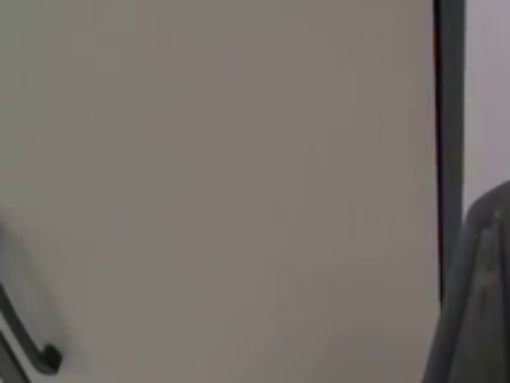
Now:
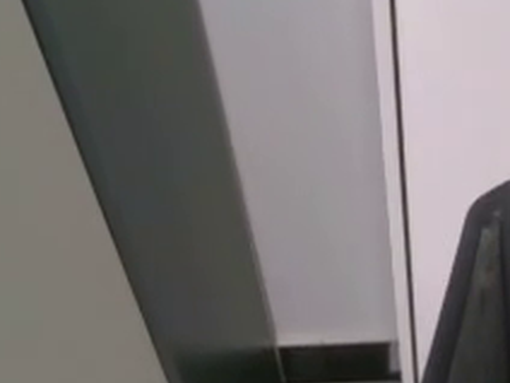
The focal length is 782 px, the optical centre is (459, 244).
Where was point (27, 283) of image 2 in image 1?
out of view
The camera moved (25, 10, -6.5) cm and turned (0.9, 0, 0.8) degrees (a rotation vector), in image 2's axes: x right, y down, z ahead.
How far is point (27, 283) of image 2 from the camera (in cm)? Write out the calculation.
In image 1: out of view, so can't triangulate
Depth by eye ~ 60.1 cm
